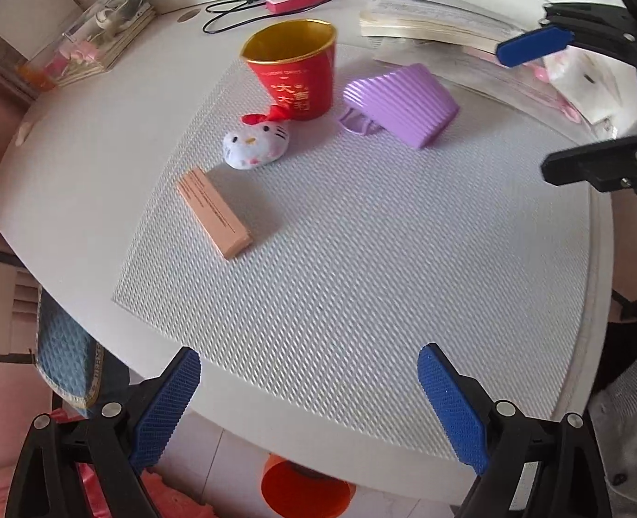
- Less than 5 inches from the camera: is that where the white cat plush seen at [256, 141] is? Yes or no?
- No.
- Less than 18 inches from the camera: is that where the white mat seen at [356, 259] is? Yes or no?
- Yes.
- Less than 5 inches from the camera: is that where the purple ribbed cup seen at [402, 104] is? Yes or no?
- No.
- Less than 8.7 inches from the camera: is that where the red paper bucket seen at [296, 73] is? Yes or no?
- Yes.
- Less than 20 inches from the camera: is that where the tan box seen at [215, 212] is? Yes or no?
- Yes.
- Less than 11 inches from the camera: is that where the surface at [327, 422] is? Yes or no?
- Yes.
